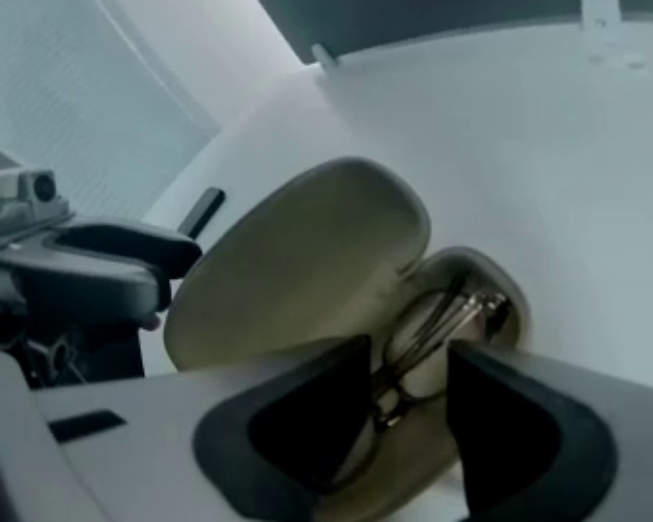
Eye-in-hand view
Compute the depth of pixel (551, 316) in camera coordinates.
4.5 in
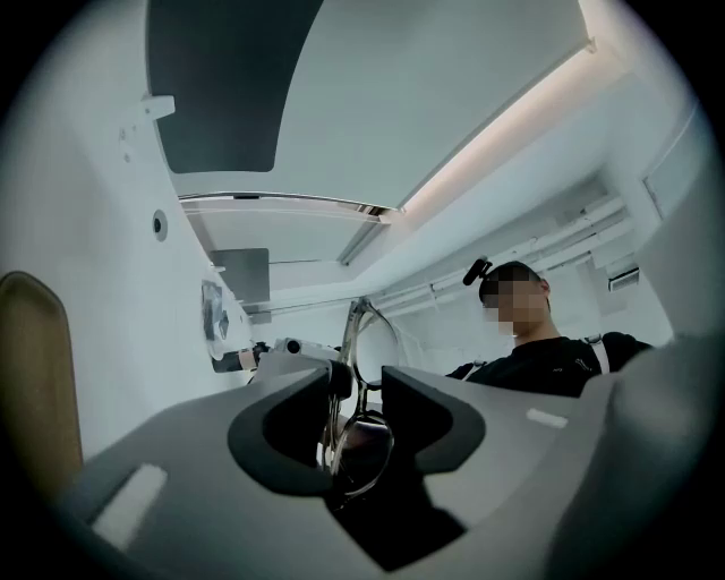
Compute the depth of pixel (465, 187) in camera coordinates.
25.4 in
